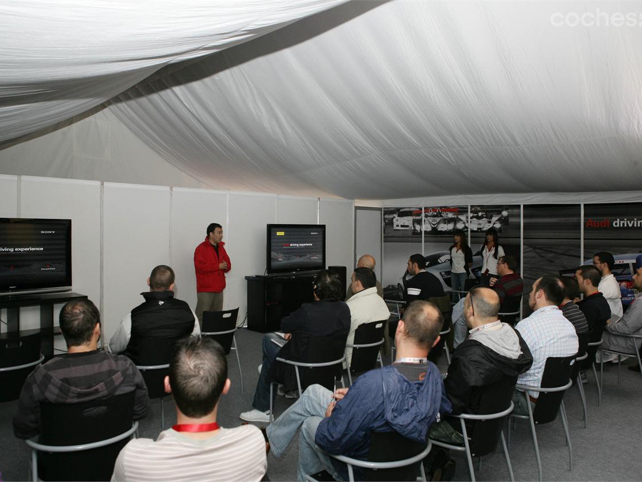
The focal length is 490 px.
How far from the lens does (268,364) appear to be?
3.96 m

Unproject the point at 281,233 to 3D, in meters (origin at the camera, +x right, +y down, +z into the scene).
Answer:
(-0.61, -0.11, 7.61)

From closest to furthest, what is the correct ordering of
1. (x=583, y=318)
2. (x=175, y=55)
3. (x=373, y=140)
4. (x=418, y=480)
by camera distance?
(x=418, y=480) → (x=175, y=55) → (x=583, y=318) → (x=373, y=140)

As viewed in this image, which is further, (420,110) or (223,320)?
(420,110)

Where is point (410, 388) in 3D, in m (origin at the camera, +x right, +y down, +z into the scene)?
(0.39, 0.64, 2.15)

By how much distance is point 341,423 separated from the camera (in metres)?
2.11

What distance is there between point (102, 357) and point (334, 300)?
72.8 inches

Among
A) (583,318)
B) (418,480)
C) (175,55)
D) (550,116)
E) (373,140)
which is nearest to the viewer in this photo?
(418,480)

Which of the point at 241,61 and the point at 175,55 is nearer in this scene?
the point at 175,55

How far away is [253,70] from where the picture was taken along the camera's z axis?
5760 millimetres

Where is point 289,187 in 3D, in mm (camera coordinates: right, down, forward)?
(-576, -993, 9030)

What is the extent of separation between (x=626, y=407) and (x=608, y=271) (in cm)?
173

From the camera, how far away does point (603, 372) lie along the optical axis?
17.1 ft

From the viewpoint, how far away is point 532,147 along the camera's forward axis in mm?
5793

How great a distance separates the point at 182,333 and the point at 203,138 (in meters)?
4.90

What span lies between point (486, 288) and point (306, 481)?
5.14 ft

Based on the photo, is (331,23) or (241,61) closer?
(331,23)

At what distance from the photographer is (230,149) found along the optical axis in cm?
782

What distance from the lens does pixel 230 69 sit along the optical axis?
5926 mm

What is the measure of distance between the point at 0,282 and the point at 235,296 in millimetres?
3250

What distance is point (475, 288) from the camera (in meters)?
3.16

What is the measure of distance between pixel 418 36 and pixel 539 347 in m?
2.78

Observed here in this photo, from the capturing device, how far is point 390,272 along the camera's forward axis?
10.1 meters
